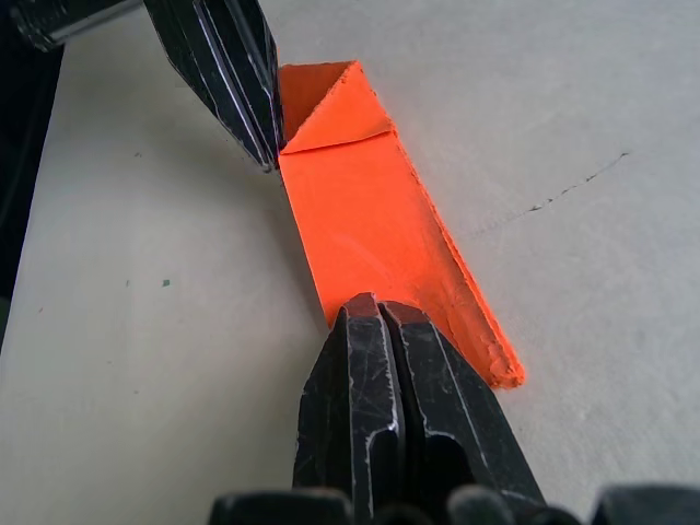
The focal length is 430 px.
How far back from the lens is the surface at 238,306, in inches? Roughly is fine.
About 5 inches.
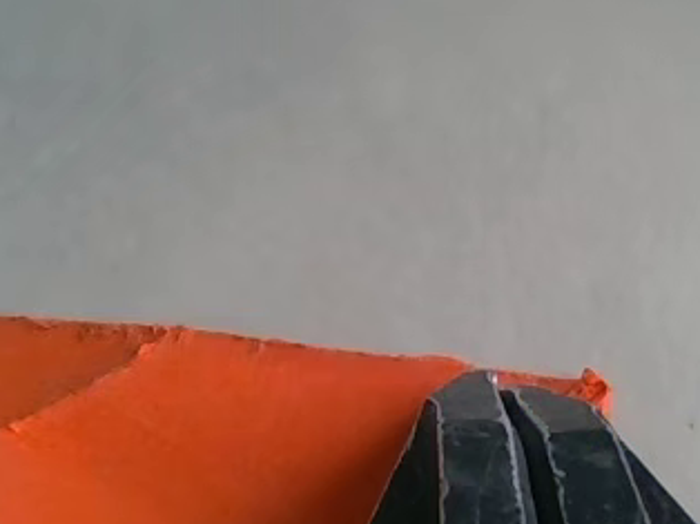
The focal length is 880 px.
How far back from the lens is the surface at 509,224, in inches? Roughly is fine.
About 5 inches.
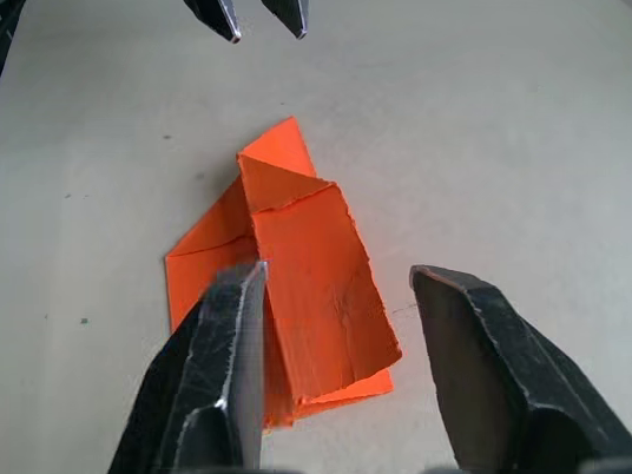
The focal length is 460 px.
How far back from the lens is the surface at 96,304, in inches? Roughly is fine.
About 7 inches.
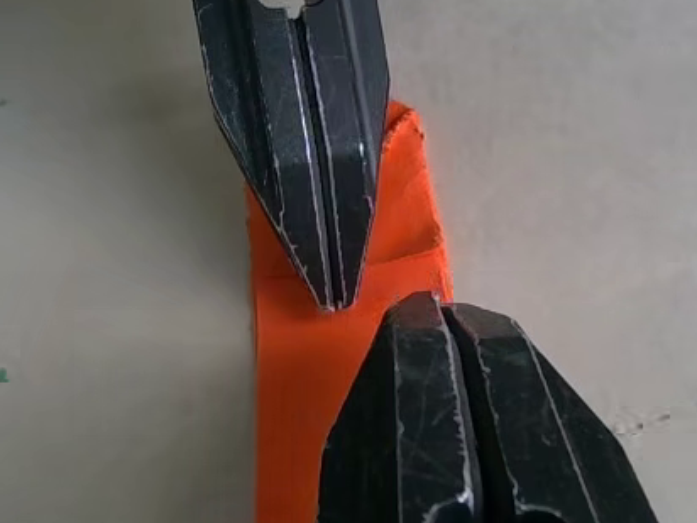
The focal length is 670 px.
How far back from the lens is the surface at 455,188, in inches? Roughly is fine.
About 6 inches.
